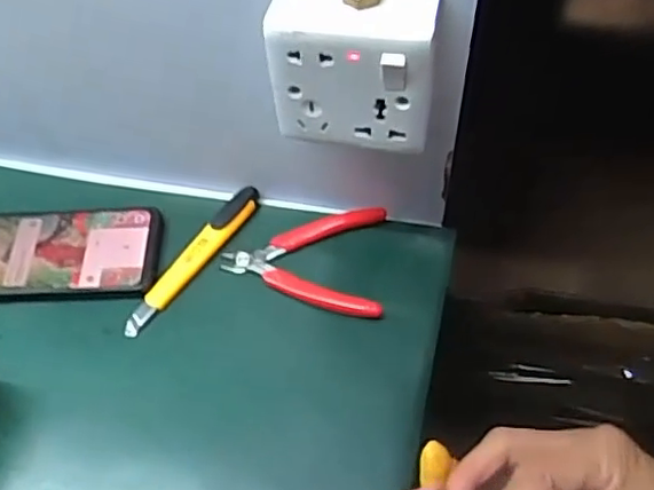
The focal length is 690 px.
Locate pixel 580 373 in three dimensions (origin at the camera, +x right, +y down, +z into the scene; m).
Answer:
(0.274, 0.140, 0.763)

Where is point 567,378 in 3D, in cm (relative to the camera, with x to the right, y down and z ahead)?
(26.5, 14.8, 77.5)

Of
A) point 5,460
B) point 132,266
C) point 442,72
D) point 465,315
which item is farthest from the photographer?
point 465,315

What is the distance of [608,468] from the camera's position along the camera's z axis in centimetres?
33.9

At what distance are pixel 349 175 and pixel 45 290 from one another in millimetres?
241

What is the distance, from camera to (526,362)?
2.531 feet

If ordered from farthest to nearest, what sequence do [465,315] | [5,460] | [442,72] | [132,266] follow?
[465,315] → [132,266] → [5,460] → [442,72]

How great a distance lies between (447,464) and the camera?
0.355 metres

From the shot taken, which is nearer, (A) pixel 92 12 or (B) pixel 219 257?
(A) pixel 92 12

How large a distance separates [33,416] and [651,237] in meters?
0.809

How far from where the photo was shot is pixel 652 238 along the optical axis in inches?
37.15

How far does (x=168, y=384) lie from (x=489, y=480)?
22.8 centimetres

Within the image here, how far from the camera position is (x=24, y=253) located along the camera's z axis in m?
0.515

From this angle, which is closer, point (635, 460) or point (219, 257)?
point (635, 460)

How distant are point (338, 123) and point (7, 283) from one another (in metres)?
0.283

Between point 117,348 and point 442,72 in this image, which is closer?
point 442,72

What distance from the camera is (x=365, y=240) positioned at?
1.693ft

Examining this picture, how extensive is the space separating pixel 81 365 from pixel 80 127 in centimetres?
17.9

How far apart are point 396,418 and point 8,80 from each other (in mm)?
361

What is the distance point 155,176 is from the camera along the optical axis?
21.78 inches

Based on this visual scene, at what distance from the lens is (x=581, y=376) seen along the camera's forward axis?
767 mm

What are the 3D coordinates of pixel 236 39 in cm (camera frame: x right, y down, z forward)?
(-5.9, -13.3, 44.3)

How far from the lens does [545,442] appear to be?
1.157 ft
